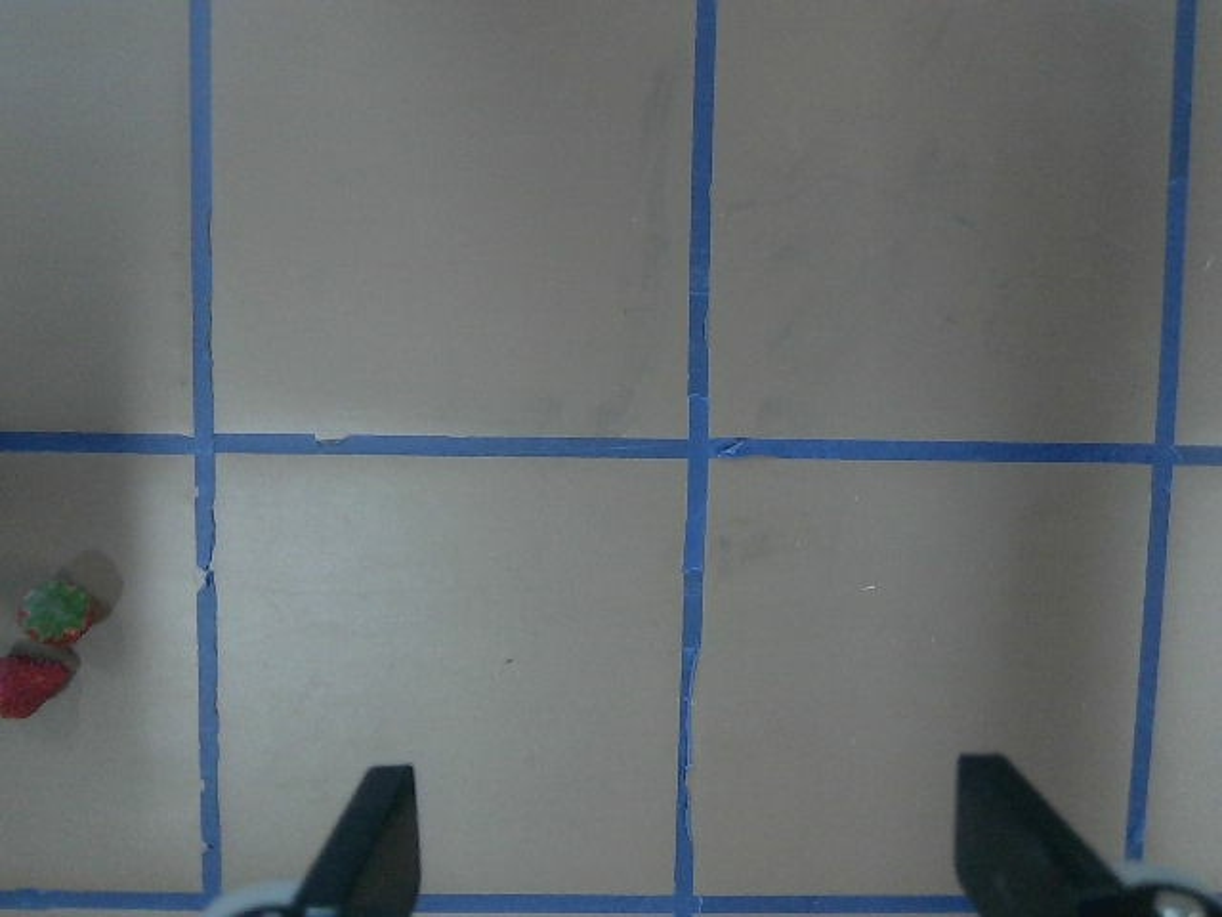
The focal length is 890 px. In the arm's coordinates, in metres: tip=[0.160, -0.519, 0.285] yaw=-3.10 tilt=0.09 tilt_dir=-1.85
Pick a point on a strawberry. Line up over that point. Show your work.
Strawberry: at (31, 679)
Spot straight below the gripper: (628, 568)
Offset right in the image ≈ -0.289 m
Offset up in the image ≈ -0.044 m
Image right, in the arm's axes = (cos(yaw), sin(yaw)) = (cos(-3.10), sin(-3.10)) = (-0.999, -0.042)
Image up, in the arm's axes = (-sin(yaw), cos(yaw)) = (0.042, -0.999)
Move = offset right × image right + offset up × image up = -0.289 × (-0.999, -0.042) + (-0.044) × (0.042, -0.999) = (0.287, 0.056) m
Target = tip + move = (0.160, -0.519) + (0.287, 0.056) = (0.447, -0.463) m
Length of the move = √(0.287² + 0.056²) = 0.292 m
Lined up already (within 0.02 m)? 0.292 ≥ 0.02, so no
